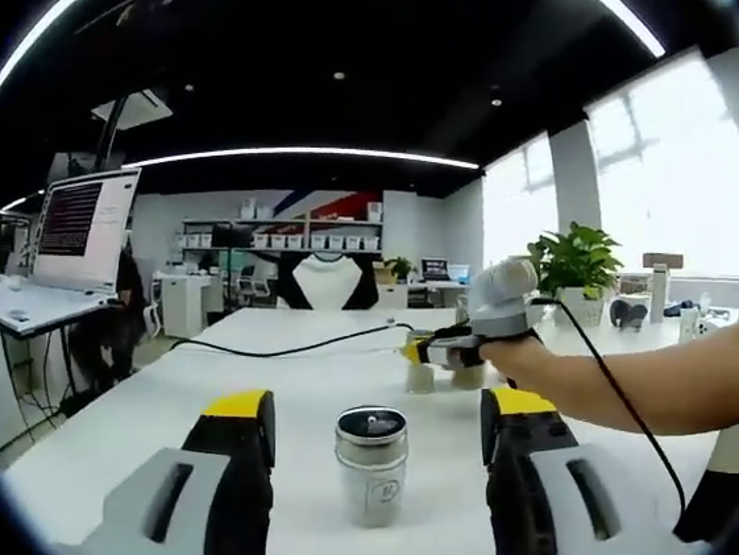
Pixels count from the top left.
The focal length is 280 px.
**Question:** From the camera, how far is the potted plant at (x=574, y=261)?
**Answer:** Depth: 76.6 cm.

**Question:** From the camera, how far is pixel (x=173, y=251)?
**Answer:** Depth: 460.6 cm.

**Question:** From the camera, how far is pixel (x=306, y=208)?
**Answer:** Depth: 528.2 cm.

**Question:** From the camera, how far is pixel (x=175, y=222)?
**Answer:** Depth: 464.7 cm.

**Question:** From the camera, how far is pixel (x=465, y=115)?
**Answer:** Depth: 292.2 cm.

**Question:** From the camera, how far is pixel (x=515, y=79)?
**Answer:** Depth: 202.0 cm.

